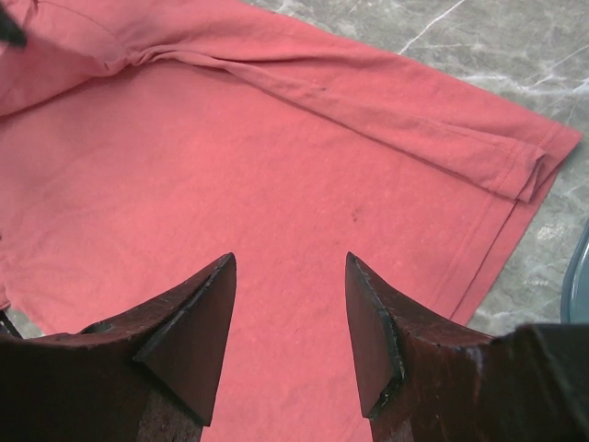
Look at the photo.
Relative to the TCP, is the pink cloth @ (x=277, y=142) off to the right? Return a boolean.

False

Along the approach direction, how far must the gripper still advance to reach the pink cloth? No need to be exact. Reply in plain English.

It's 18 cm.

